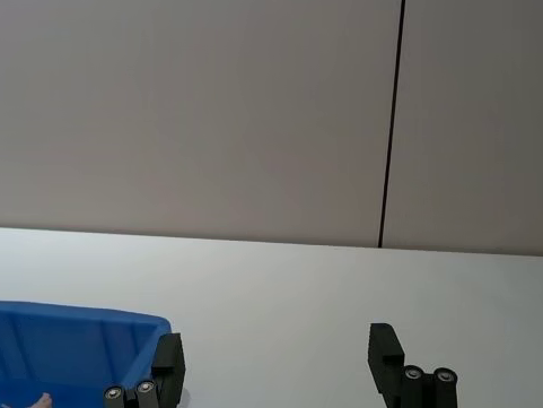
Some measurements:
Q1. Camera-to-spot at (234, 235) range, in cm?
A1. 59.8 cm

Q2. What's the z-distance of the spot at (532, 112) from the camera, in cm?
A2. 48.4 cm

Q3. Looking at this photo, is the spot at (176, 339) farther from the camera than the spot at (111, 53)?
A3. Nope

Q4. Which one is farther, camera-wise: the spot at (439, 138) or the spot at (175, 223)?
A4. The spot at (175, 223)

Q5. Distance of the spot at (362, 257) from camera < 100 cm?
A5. Yep

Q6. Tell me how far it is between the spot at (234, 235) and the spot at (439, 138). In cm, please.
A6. 28.1 cm

